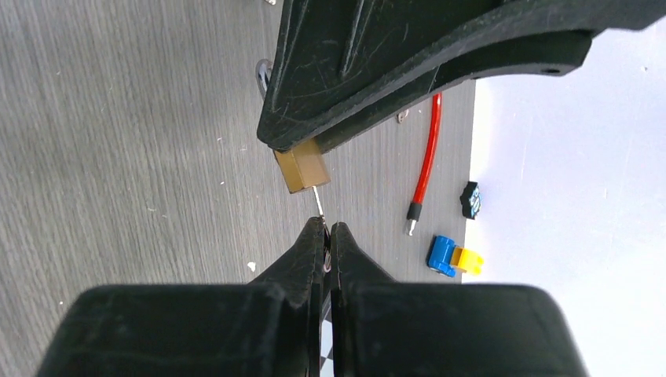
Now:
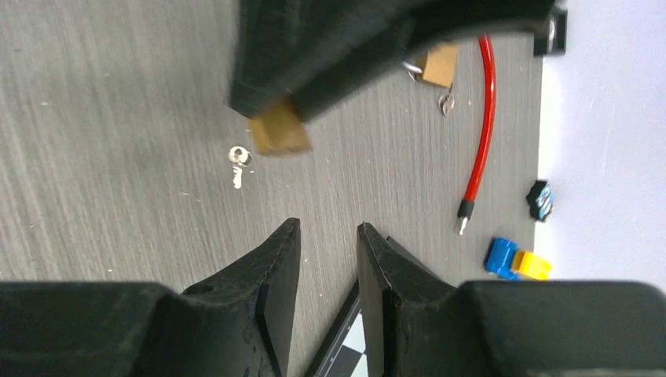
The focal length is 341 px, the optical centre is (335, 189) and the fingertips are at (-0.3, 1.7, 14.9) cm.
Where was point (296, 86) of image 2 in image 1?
[339, 120]
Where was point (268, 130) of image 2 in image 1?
[298, 165]
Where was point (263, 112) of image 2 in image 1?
[297, 145]
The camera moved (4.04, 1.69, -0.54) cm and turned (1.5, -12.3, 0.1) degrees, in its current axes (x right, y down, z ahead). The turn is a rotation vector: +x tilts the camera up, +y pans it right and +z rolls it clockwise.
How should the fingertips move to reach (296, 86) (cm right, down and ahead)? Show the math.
Match in image 1: (339, 120)
Lens distortion: small
Without the rotation = (339, 120) rotated by (-1.5, 12.3, -0.1) degrees = (413, 128)
Disparity in x = 413 − 296 = 117 px
Pixels from centre = 413 − 335 = 78 px
Depth = (focal length × move right − pixels from centre × move ahead) / disparity = (341 × 4.04 − 78 × (-0.54)) / 117 = (1377.64 − (-42.12)) / 117 = 1419.76 / 117 = 12.1 cm
Right of the camera = (x − centre x) × depth / focal length = (296 − 335) × 12.1 / 341 = -1.4 cm
Down from the camera = (y − centre y) × depth / focal length = (86 − 189) × 12.1 / 341 = -3.7 cm
From the fingertips = (right, down, depth) − fingertips = (-1.4, -3.7, 12.1) − (-0.3, 1.7, 14.9) = (-1.1, -5.4, -2.8) cm
Between the fingers? no
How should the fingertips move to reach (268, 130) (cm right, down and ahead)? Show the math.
Match in image 1: (298, 165)
Lens distortion: small
Without the rotation = (298, 165) rotated by (-1.5, 12.3, -0.1) degrees = (371, 174)
Disparity in x = 371 − 268 = 103 px
Pixels from centre = 371 − 335 = 36 px
Depth = (focal length × move right − pixels from centre × move ahead) / disparity = (341 × 4.04 − 36 × (-0.54)) / 103 = (1377.64 − (-19.44)) / 103 = 1397.08 / 103 = 13.6 cm
Right of the camera = (x − centre x) × depth / focal length = (268 − 335) × 13.6 / 341 = -2.7 cm
Down from the camera = (y − centre y) × depth / focal length = (130 − 189) × 13.6 / 341 = -2.4 cm
From the fingertips = (right, down, depth) − fingertips = (-2.7, -2.4, 13.6) − (-0.3, 1.7, 14.9) = (-2.4, -4.1, -1.3) cm
Between the fingers? no
